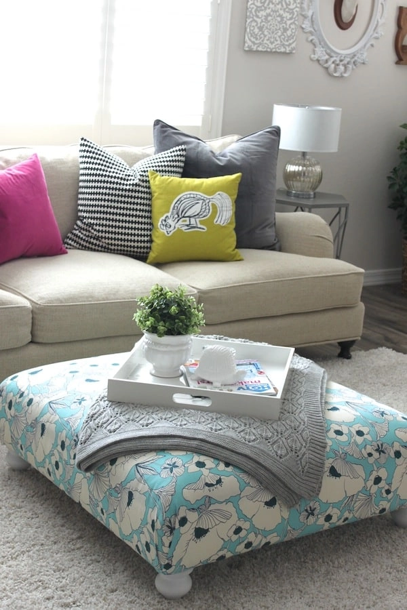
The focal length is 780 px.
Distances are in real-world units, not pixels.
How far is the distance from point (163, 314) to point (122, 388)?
22 cm

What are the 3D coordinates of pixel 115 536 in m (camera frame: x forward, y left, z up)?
(2.01, 0.23, -0.60)

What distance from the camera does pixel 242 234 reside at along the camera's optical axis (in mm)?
3498

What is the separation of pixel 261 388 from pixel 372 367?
5.11ft

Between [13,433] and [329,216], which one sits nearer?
[13,433]

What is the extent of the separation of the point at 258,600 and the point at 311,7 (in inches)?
136

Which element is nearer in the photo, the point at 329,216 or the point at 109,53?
the point at 109,53

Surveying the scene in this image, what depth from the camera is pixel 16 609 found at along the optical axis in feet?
5.60

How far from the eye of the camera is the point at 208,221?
326cm

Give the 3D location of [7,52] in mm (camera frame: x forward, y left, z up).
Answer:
(3506, 877, 1132)

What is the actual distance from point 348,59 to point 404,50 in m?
0.46

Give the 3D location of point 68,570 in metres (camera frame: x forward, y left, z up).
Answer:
(1.86, 0.32, -0.63)

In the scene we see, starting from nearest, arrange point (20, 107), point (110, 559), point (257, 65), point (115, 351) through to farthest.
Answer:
1. point (110, 559)
2. point (115, 351)
3. point (20, 107)
4. point (257, 65)

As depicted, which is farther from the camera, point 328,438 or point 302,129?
point 302,129

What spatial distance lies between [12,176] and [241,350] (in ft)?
4.03

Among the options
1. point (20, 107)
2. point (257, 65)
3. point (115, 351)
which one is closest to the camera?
point (115, 351)

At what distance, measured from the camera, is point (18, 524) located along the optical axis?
2.04 metres

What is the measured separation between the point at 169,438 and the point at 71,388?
423 mm

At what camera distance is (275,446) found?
187cm

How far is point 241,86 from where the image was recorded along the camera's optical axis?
168 inches

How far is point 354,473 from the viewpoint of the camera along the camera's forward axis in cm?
194

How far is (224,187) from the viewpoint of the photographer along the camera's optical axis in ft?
10.9

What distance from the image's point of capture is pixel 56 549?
6.37ft
